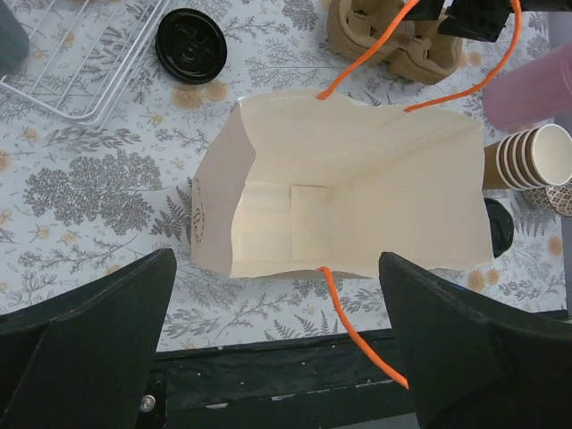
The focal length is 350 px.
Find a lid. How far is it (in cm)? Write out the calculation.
Pixel: (189, 40)
Opposite edges: (166, 70), (214, 22)
Apparent size = √((214 − 166)² + (70 − 22)²) = 68 px
True size ≈ 9.0 cm
Distance = focal length × true size / apparent size = 350 × 9.0 / 68 = 46.3 cm
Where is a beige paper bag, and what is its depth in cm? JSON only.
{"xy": [308, 183], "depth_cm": 49.4}
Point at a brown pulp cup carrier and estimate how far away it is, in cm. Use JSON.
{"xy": [424, 55], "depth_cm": 56.5}
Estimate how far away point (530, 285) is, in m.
0.65
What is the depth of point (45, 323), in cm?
7.2
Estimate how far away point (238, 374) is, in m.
0.47
